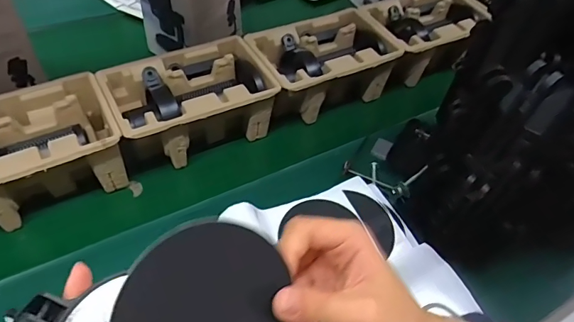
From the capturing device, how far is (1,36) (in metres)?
0.578

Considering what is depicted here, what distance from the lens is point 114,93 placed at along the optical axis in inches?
23.34

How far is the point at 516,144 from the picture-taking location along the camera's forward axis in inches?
15.07

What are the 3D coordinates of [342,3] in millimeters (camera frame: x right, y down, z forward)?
(126, -361, 952)

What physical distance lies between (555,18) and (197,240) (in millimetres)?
402

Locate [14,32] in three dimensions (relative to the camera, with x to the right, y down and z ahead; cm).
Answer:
(-38.4, -18.2, 58.6)

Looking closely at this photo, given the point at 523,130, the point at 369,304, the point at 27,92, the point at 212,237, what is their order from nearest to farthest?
1. the point at 212,237
2. the point at 369,304
3. the point at 523,130
4. the point at 27,92

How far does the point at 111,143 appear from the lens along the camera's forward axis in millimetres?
501

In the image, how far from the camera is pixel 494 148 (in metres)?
0.404

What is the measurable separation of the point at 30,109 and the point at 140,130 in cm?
16.5

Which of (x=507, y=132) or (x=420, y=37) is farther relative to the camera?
(x=420, y=37)

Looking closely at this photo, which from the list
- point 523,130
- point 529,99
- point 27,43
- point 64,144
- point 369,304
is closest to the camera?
point 369,304

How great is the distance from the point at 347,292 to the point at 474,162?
266 millimetres

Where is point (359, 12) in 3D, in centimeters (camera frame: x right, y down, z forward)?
(12.8, -26.2, 73.0)

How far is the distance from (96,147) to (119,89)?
134 mm

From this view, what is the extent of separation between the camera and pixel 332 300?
0.223 m

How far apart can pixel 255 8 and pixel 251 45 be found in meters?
0.341

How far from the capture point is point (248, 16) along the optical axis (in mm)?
944

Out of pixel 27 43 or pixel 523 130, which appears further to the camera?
pixel 27 43

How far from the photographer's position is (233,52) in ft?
2.139

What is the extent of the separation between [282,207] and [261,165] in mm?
279

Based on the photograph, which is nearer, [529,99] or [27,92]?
[529,99]

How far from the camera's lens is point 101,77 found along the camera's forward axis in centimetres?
57.3
